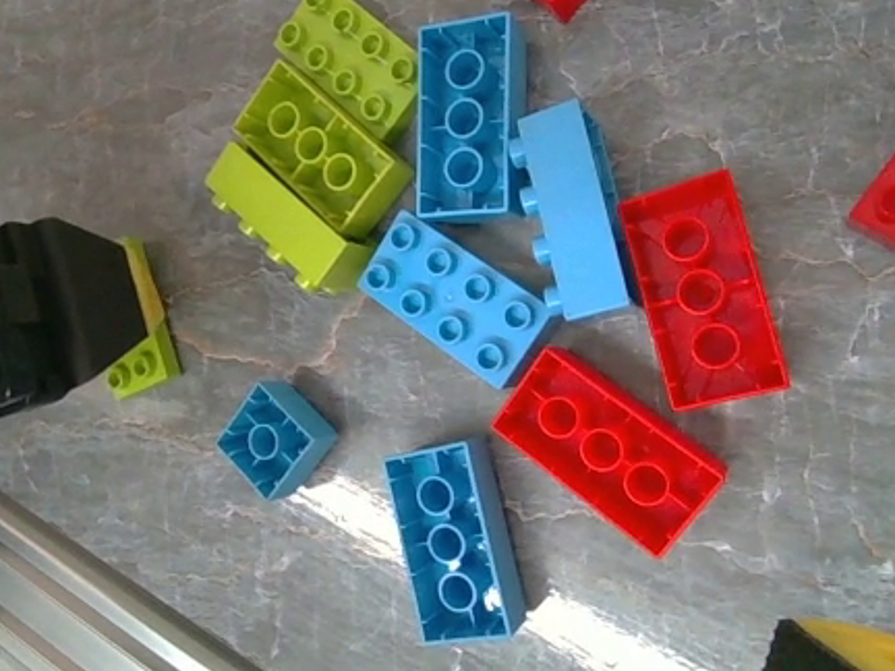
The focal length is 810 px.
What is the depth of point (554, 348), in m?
0.253
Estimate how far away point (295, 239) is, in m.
0.283
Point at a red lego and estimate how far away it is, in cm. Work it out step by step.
Location: (645, 477)
Edges: (519, 386), (697, 515)
Span in the image = sqrt((697 - 519)**2 + (515 - 386)**2) = 220 px
Actual span ~ 6.4 cm
Distance from the camera = focal length * actual span / span in the image = 810 * 6.4 / 220 = 23.6 cm
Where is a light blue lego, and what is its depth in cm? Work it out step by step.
Location: (442, 487)
Edges: (434, 447), (478, 639)
Span in the image = sqrt((478 - 434)**2 + (639 - 447)**2) = 197 px
Actual span ~ 6.4 cm
Distance from the camera = focal length * actual span / span in the image = 810 * 6.4 / 197 = 26.3 cm
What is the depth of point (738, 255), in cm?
23.0
